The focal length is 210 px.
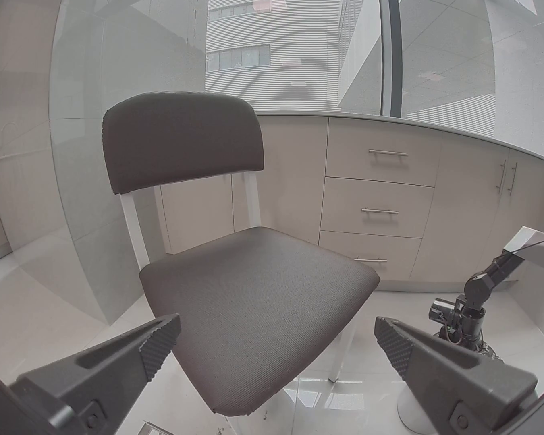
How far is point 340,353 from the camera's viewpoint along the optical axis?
499 mm

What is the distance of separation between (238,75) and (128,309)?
1438 mm

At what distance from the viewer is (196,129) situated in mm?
430

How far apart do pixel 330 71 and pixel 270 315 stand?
4.241 ft

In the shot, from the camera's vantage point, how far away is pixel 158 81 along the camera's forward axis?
815 millimetres

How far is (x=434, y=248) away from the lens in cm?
77.5

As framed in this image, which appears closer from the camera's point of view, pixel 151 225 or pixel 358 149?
pixel 358 149

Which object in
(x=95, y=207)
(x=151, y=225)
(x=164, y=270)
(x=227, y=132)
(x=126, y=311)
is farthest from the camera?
(x=151, y=225)

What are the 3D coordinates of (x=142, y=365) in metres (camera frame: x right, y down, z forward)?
(-0.049, 0.056, 0.060)

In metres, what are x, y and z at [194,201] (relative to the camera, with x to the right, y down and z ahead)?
(-0.353, -0.070, 0.914)

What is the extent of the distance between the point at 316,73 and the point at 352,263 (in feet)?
3.777

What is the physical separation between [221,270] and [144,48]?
99.4cm

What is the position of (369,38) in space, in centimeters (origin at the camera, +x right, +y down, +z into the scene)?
(56.4, -104.7, 90.7)

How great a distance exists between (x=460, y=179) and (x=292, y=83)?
1.024m

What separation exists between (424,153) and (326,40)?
89.6 cm

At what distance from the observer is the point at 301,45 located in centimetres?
101.7

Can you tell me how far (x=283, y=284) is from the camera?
1.174 feet

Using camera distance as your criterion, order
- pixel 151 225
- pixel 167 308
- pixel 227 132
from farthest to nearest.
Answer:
1. pixel 151 225
2. pixel 227 132
3. pixel 167 308

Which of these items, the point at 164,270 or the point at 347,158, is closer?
the point at 164,270

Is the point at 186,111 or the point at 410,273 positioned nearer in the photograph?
the point at 186,111

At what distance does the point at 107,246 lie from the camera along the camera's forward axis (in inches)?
26.92

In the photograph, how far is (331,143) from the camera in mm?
725

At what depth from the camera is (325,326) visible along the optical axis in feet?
0.884
